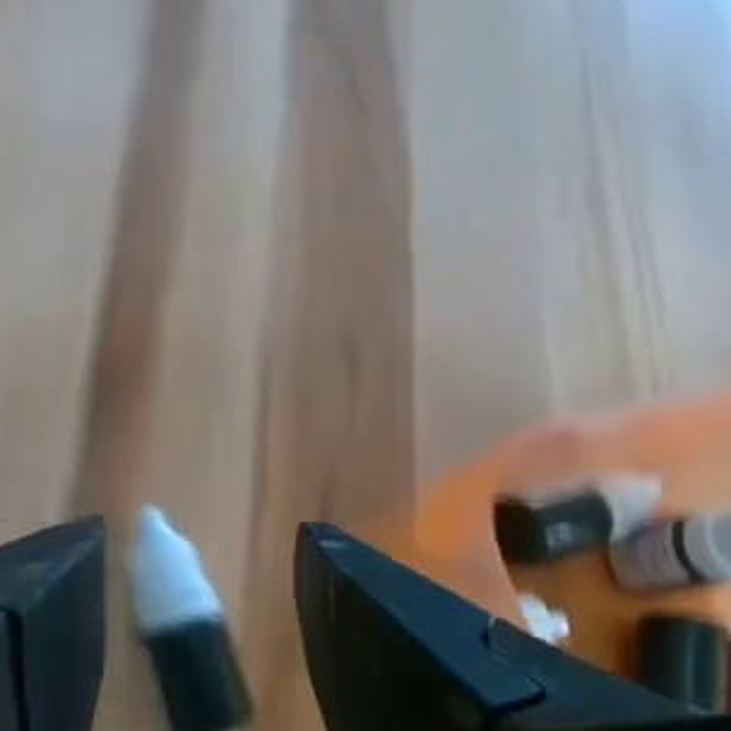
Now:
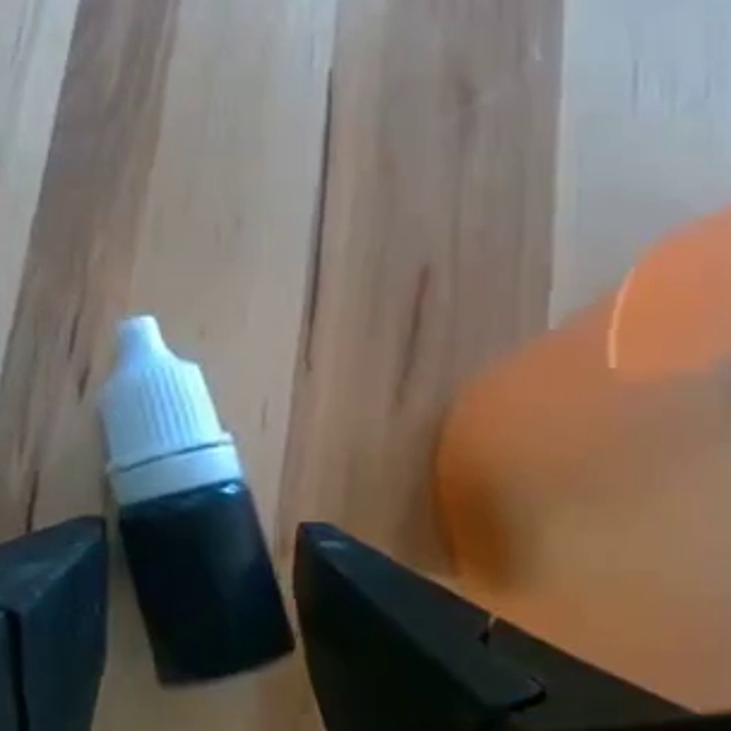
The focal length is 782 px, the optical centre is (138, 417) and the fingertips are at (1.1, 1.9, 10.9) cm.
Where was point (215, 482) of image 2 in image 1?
[203, 613]
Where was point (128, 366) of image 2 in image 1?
[144, 538]
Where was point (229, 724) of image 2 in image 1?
out of view
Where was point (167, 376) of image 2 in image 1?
[169, 544]
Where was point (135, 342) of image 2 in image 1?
[148, 523]
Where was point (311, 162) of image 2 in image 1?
[252, 394]
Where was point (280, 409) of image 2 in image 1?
[237, 574]
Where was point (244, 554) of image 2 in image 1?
[224, 667]
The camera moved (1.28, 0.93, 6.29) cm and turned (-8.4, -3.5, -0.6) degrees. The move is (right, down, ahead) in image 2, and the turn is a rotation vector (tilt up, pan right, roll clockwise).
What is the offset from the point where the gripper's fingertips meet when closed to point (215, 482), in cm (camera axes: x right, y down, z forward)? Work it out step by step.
In image 1: (203, 613)
Lens distortion: small
Without the rotation = (203, 613) rotated by (8.4, 3.5, 0.6) degrees = (248, 496)
Shift in x = 248 - 215 = 33 px
Pixels from centre = 248 - 138 = 110 px
Depth = (focal length * move right - pixels from centre * move ahead) / shift = (782 * 1.28 - 110 * 6.29) / 33 = (1000.96 - 691.9) / 33 = 309.06 / 33 = 9.4 cm
Right of the camera = (x - centre x) * depth / focal length = (215 - 138) * 9.4 / 782 = 0.9 cm
Down from the camera = (y - centre y) * depth / focal length = (482 - 417) * 9.4 / 782 = 0.8 cm
Offset = (right, down, depth) - fingertips = (0.9, 0.8, 9.4) - (1.1, 1.9, 10.9) = (-0.2, -1.1, -1.5) cm
Between the fingers? maybe
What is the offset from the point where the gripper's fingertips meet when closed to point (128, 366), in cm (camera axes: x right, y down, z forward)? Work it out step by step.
In image 1: (144, 538)
Lens distortion: small
Without the rotation = (144, 538) rotated by (8.4, 3.5, 0.6) degrees = (191, 423)
Shift in x = 191 - 128 = 63 px
Pixels from centre = 191 - 138 = 53 px
Depth = (focal length * move right - pixels from centre * move ahead) / shift = (782 * 1.28 - 53 * 6.29) / 63 = (1000.96 - 333.37) / 63 = 667.59 / 63 = 10.6 cm
Right of the camera = (x - centre x) * depth / focal length = (128 - 138) * 10.6 / 782 = -0.1 cm
Down from the camera = (y - centre y) * depth / focal length = (366 - 417) * 10.6 / 782 = -0.7 cm
Offset = (right, down, depth) - fingertips = (-0.1, -0.7, 10.6) - (1.1, 1.9, 10.9) = (-1.2, -2.6, -0.3) cm
Between the fingers? no
